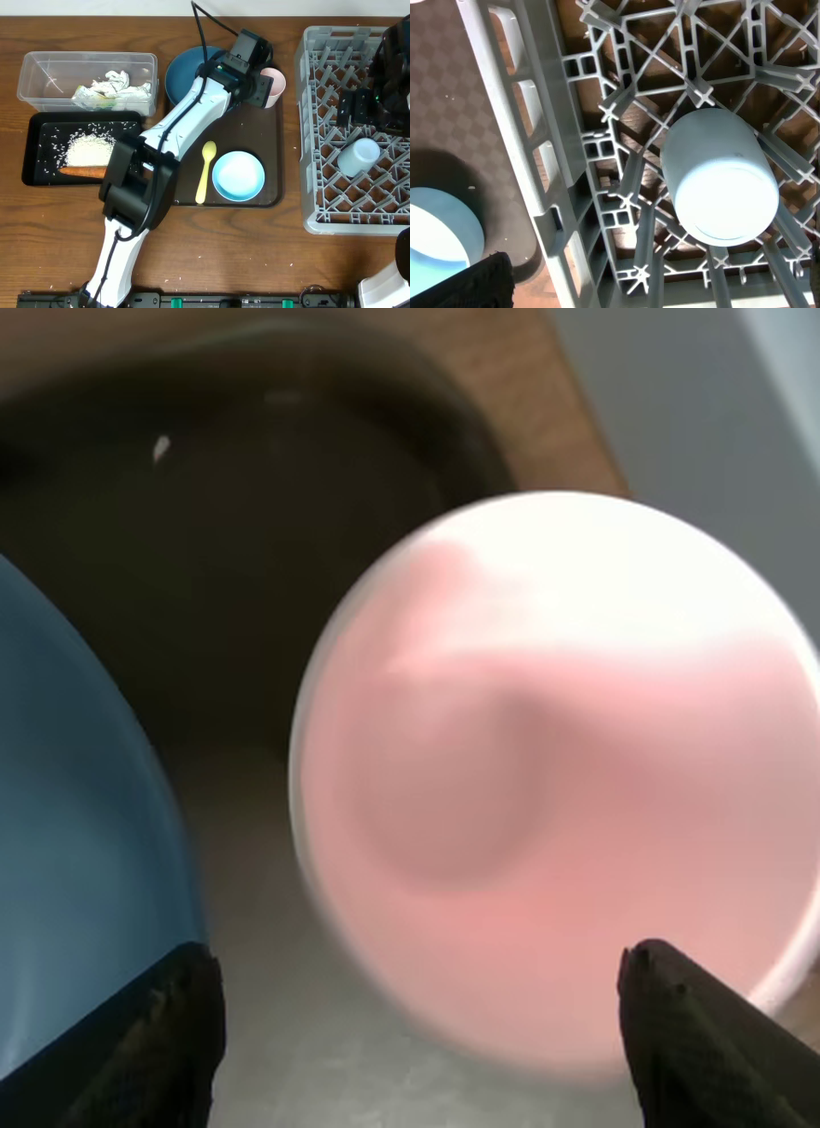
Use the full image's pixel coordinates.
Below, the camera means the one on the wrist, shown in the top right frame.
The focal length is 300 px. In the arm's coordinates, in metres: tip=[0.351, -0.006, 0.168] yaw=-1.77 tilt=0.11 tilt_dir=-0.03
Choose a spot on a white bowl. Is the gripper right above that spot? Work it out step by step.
White bowl: pixel (416, 236)
Going straight down, the gripper lands at: (659, 154)
Error right in the picture ≈ -0.246 m
Error up in the picture ≈ -0.103 m
Picture right, in the arm's axes = (cos(yaw), sin(yaw)) = (cos(-1.77), sin(-1.77)) = (-0.198, -0.980)
Picture up, in the arm's axes = (-sin(yaw), cos(yaw)) = (0.980, -0.198)
Move = error right × picture right + error up × picture up = -0.246 × (-0.198, -0.980) + (-0.103) × (0.980, -0.198) = (-0.052, 0.261) m
New position = tip + move = (0.351, -0.006) + (-0.052, 0.261) = (0.299, 0.255) m
Length of the move = √((-0.052)² + 0.261²) = 0.266 m
Lined up (within 0.02 m)? 0.266 ≥ 0.02, so no
